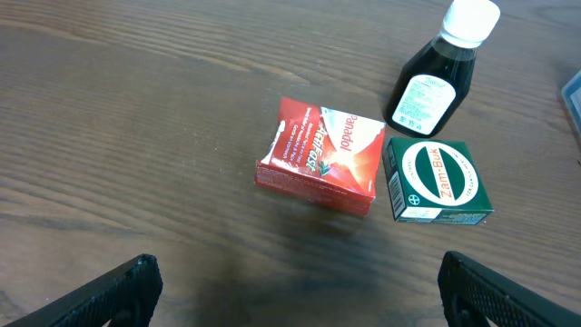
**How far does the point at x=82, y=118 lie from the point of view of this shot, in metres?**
0.251 metres

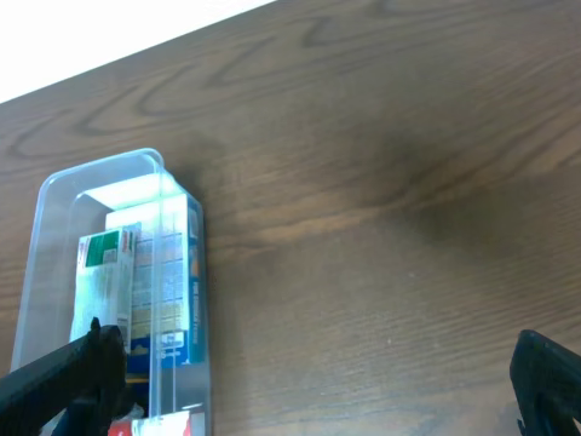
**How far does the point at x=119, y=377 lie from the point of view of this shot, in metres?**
0.097 metres

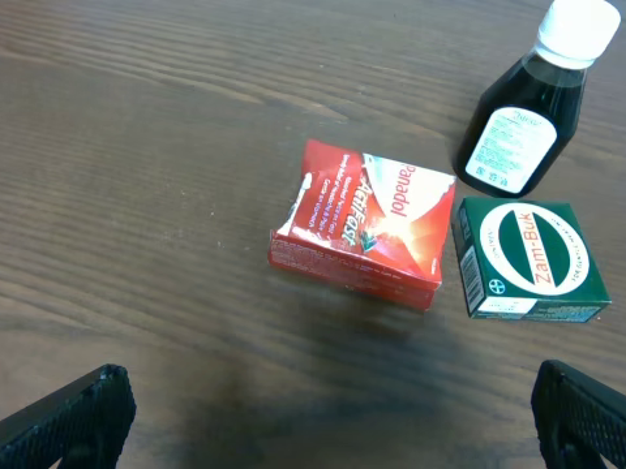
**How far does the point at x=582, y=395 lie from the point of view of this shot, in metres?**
0.073 metres

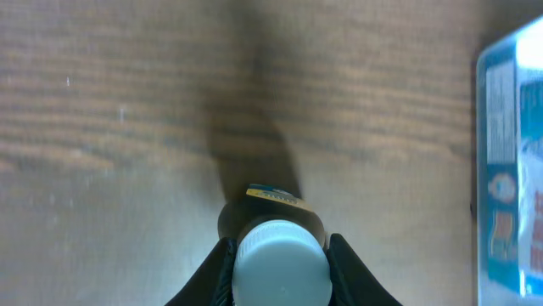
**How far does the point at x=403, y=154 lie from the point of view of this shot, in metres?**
0.204 metres

